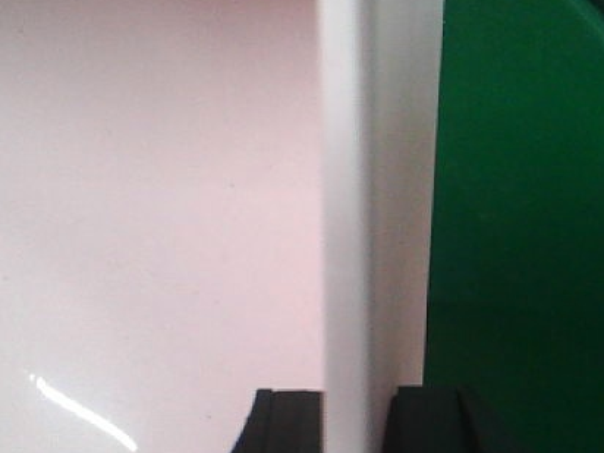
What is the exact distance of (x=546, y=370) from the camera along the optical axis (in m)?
0.36

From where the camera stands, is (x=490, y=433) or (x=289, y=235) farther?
(x=289, y=235)

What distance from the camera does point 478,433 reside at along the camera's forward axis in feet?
0.30

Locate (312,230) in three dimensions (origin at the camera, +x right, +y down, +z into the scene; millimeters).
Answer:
(3, 1, 233)

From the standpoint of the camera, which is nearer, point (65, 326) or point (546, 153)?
point (65, 326)

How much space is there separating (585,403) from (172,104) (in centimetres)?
25.4

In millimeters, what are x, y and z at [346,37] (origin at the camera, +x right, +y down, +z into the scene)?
(5, -22, 85)

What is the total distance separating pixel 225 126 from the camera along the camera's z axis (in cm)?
22.6

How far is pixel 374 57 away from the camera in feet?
0.30

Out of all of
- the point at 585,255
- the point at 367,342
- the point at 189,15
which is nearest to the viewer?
the point at 367,342

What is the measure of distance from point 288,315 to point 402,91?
0.415 ft

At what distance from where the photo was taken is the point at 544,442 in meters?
0.35

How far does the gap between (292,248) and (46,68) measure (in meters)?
0.09

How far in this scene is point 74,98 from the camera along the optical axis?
0.23 meters

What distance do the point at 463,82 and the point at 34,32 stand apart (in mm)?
271

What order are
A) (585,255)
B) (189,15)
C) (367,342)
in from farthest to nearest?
1. (585,255)
2. (189,15)
3. (367,342)

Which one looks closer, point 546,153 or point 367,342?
point 367,342

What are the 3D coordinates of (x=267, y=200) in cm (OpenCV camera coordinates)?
(-1.1, -0.8, 23.0)

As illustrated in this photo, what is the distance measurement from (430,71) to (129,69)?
0.333ft

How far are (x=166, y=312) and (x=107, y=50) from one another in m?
0.08

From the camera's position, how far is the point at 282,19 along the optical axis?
0.22m

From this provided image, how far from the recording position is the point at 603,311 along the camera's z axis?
1.186 ft

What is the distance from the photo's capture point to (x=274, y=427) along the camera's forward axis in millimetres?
94
